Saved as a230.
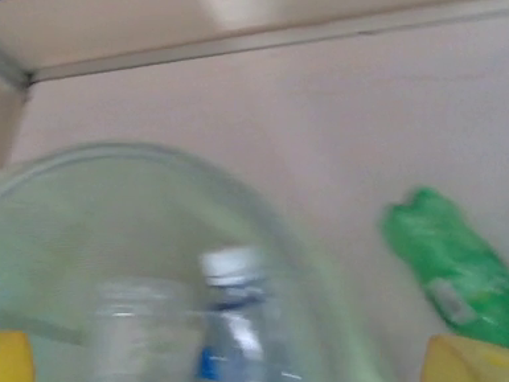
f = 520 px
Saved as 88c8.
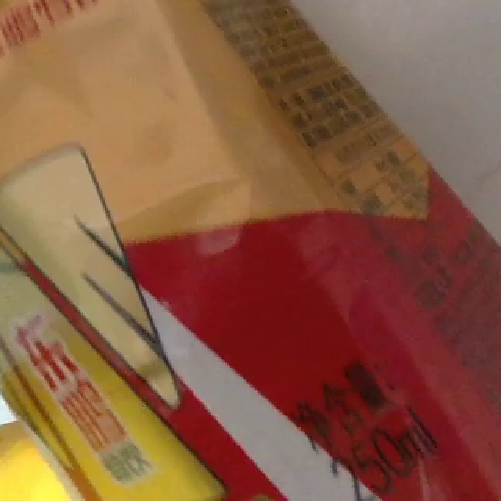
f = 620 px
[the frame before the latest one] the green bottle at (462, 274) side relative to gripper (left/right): Right.
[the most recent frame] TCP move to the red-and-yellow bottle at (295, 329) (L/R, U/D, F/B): Left 0.4 centimeters / up 3.6 centimeters / back 1.8 centimeters.
